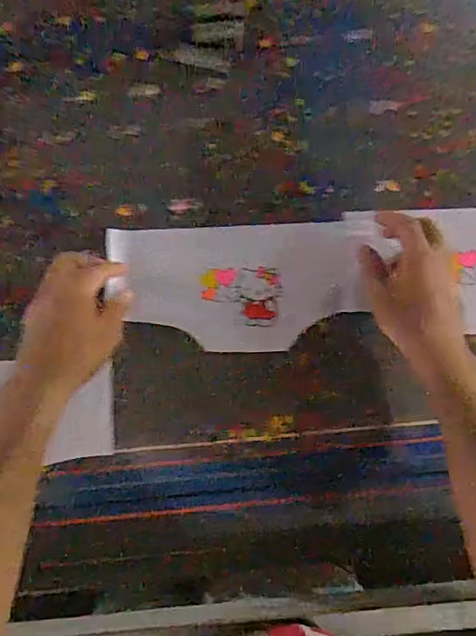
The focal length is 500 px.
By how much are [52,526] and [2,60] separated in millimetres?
557

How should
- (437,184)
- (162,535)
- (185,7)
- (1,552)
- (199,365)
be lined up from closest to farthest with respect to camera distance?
(1,552), (162,535), (199,365), (437,184), (185,7)

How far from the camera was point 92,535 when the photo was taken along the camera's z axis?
1.404ft

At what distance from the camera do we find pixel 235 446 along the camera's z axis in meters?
0.497

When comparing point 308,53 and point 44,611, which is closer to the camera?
point 44,611

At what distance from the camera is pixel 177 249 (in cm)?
55.0

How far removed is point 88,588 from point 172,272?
0.308 metres

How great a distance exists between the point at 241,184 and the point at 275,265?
0.108m

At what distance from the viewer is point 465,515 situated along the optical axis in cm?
41.5

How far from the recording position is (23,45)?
0.636 m

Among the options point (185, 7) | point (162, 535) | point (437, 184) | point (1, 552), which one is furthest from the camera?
point (185, 7)

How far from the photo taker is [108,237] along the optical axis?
54.1 centimetres

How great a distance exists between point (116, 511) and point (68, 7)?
620 mm

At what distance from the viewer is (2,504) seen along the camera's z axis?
1.267 ft

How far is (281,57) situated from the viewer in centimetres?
60.2

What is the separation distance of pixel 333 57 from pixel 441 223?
9.35 inches

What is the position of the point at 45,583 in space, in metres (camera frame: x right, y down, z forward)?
(-0.152, 0.208, 0.394)

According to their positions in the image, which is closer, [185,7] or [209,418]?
[209,418]

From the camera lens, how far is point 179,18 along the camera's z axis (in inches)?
24.55

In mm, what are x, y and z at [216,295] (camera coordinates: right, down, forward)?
(-23, -24, 533)

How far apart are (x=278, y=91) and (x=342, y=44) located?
9.5cm

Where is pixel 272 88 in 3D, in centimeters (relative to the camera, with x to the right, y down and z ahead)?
(4.1, -27.4, 59.7)
